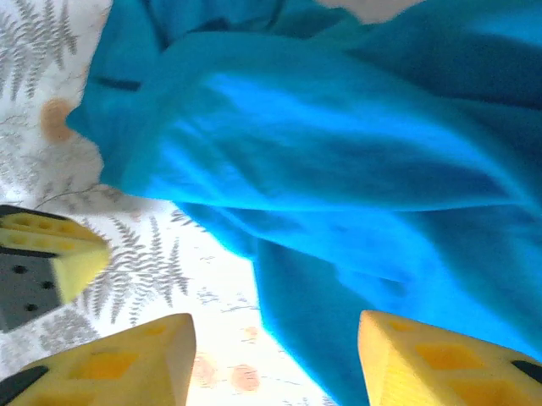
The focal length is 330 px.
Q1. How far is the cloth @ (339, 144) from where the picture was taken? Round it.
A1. Looks like 14 cm.

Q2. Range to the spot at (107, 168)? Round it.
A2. 26 cm.

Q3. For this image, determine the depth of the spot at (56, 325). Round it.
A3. Its depth is about 31 cm.

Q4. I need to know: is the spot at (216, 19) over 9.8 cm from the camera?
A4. Yes.

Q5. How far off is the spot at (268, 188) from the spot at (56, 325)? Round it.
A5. The distance is about 28 cm.

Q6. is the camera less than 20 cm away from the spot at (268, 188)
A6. Yes.

